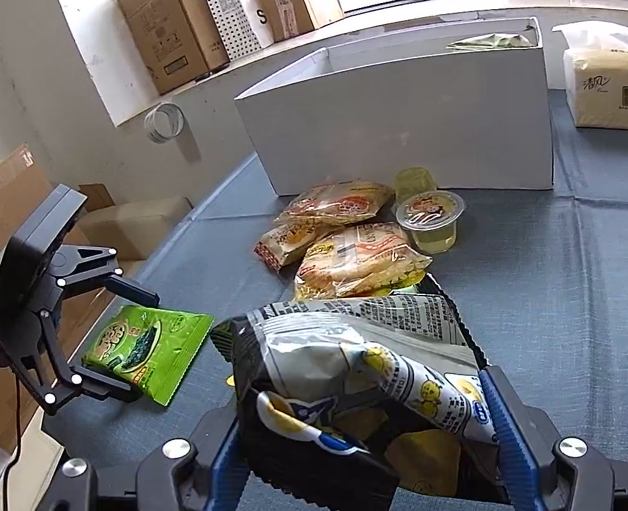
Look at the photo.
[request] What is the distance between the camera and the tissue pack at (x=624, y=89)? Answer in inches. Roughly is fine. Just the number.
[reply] 10
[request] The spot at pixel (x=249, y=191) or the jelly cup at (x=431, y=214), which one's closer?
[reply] jelly cup at (x=431, y=214)
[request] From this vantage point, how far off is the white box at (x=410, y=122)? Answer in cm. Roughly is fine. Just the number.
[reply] 29
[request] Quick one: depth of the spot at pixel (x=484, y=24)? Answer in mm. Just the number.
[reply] 352
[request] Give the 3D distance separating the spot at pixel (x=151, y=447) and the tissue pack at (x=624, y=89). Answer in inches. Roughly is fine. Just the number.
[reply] 21
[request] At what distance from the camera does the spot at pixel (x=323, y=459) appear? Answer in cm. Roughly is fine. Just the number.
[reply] 8
